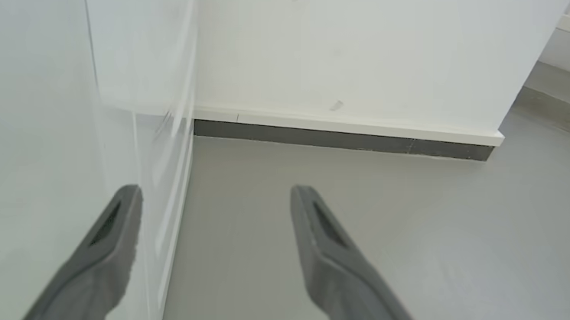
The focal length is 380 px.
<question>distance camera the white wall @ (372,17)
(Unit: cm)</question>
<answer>About 74.3 cm from the camera.</answer>
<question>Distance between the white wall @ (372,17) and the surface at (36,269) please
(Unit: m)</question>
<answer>I get 0.694 m.</answer>
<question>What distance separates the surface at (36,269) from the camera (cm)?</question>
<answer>Depth: 22.8 cm.</answer>
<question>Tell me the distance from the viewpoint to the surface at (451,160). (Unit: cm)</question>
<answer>It's roughly 94.5 cm from the lens.</answer>
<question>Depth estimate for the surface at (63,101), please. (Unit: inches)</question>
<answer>It's roughly 6.2 in from the lens.</answer>
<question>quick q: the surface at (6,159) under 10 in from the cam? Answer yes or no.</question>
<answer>Yes</answer>
